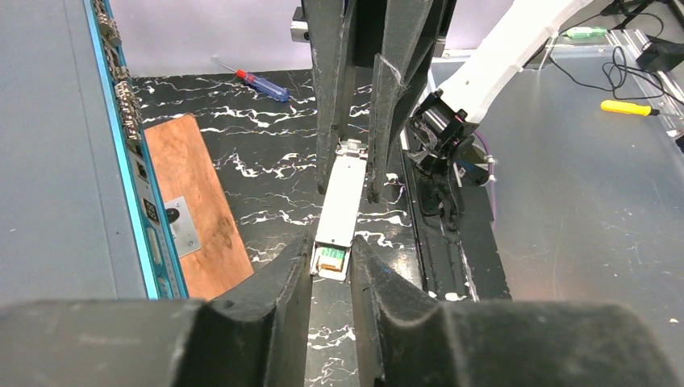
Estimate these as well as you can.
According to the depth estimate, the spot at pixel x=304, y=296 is 4.3 inches from the camera.
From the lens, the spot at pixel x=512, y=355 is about 1.2 inches away.
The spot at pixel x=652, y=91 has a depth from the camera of 27.0 inches.
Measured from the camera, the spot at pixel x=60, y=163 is 8.9 inches away.
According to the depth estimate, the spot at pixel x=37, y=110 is 9.7 inches from the camera.
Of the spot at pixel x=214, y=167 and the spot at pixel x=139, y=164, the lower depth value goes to the spot at pixel x=139, y=164.
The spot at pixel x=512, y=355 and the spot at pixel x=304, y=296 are 3.4 inches apart.
